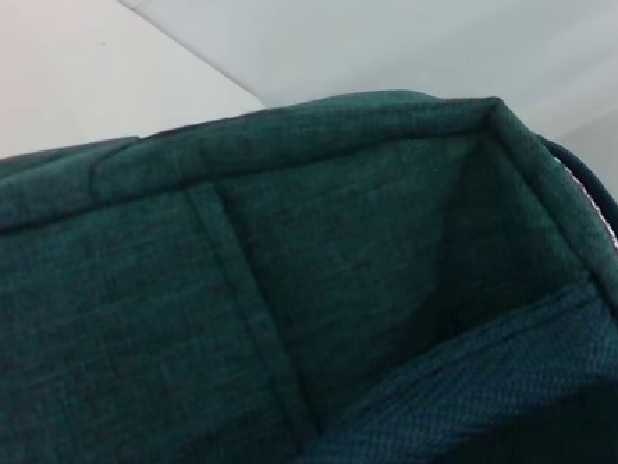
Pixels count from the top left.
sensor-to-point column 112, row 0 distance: 55 centimeters.
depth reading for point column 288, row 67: 74 centimeters.
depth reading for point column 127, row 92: 51 centimeters.
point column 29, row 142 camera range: 38 centimeters.
